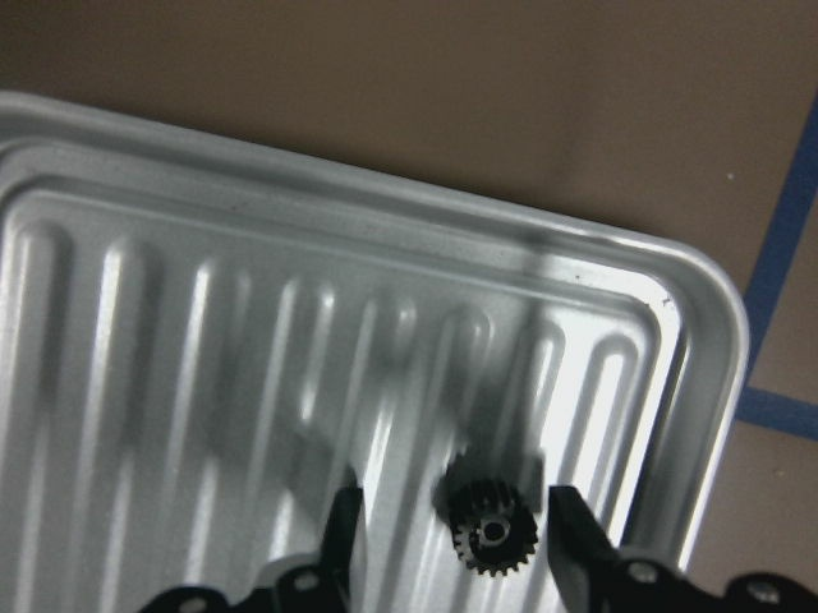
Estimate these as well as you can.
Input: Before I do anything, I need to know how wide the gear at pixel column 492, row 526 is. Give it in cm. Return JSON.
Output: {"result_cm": 2.1}
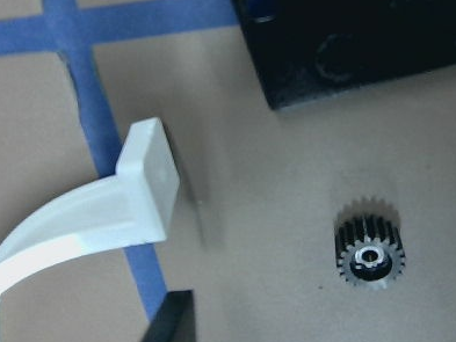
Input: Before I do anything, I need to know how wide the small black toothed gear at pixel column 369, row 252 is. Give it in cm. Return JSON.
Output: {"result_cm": 2.0}
